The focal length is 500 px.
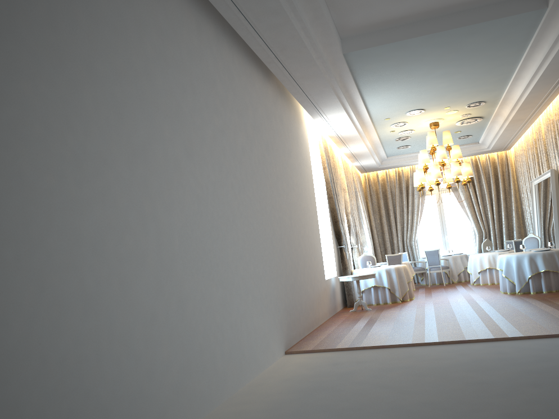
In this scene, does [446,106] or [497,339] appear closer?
[497,339]

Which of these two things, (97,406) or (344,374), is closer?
(97,406)

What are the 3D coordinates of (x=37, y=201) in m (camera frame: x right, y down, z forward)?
(-1.36, -0.05, 2.80)

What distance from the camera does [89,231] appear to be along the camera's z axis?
320 cm

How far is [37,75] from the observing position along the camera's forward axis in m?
2.95

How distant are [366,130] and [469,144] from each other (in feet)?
17.4

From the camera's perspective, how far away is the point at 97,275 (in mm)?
3217

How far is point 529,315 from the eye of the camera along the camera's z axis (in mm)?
7561

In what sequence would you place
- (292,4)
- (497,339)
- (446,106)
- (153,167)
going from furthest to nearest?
1. (446,106)
2. (497,339)
3. (292,4)
4. (153,167)

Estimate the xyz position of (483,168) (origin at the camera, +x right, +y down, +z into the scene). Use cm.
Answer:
(695, -139, 1697)

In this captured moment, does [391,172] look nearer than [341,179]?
No

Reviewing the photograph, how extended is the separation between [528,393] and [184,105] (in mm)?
3922

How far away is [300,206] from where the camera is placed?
29.5 ft

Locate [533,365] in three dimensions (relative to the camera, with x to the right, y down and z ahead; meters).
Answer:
(2.44, 1.50, 4.78)

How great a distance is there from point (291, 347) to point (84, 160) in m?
4.75

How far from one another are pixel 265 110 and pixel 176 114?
10.3 ft

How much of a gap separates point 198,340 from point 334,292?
689cm

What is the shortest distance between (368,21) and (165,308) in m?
5.33

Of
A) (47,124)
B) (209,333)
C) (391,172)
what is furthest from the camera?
(391,172)

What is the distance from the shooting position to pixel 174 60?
15.6ft

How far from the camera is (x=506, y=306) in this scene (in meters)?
8.77

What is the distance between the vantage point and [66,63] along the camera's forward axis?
3.22 m

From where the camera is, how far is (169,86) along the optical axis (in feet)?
15.1
